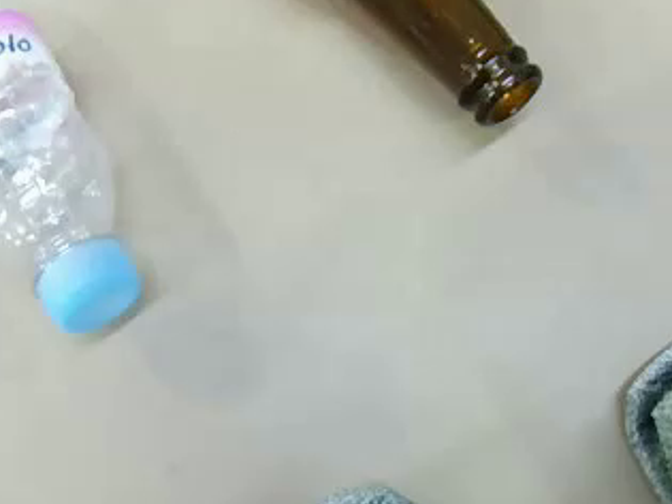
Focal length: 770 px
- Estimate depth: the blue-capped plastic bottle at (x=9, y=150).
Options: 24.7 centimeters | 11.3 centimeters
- 24.7 centimeters
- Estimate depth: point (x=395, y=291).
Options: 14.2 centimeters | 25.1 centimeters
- 25.1 centimeters
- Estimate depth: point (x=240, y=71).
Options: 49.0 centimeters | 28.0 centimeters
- 28.0 centimeters
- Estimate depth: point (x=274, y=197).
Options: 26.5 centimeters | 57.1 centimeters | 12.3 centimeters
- 26.5 centimeters
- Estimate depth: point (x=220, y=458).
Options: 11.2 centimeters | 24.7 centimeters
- 24.7 centimeters
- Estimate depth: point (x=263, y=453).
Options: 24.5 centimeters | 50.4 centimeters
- 24.5 centimeters
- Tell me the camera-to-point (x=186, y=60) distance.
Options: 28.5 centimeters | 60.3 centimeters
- 28.5 centimeters
